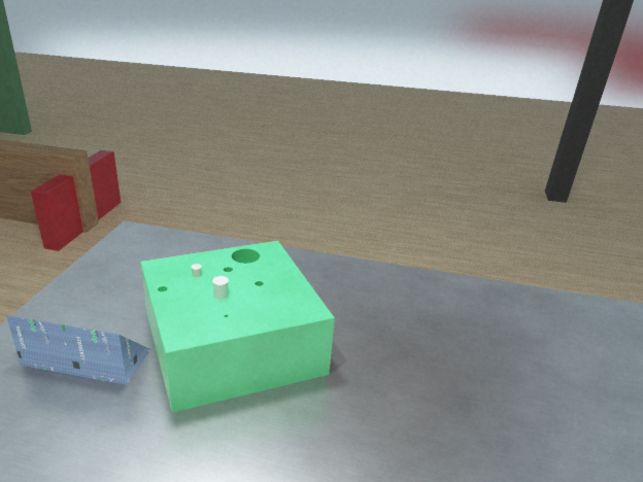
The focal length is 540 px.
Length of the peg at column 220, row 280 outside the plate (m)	0.016 m
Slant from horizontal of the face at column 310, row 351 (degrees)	90°
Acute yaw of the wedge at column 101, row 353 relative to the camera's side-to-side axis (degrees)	9°
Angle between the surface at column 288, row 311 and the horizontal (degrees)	0°
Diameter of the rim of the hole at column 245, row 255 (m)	0.030 m
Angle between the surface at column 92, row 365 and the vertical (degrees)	0°
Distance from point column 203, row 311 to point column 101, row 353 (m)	0.099 m
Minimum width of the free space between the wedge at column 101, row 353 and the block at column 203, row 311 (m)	0.005 m
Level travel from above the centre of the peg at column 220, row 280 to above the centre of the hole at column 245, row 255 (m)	0.075 m
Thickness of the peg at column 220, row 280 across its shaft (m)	0.014 m
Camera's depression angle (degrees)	29°
